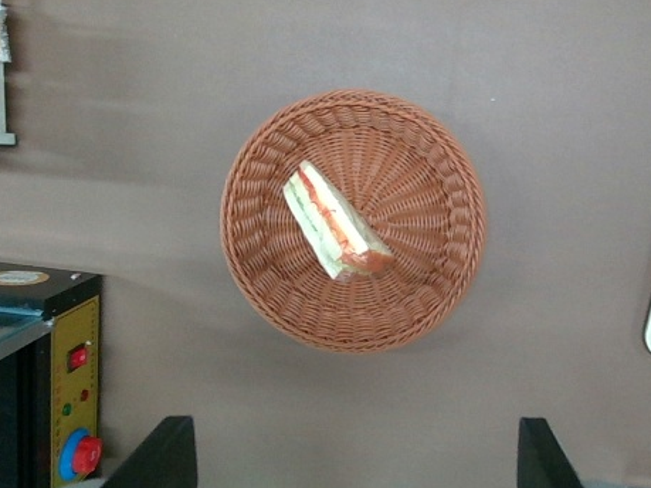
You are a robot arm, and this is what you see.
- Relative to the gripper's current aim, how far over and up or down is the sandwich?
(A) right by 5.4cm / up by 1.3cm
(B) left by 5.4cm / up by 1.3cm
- B
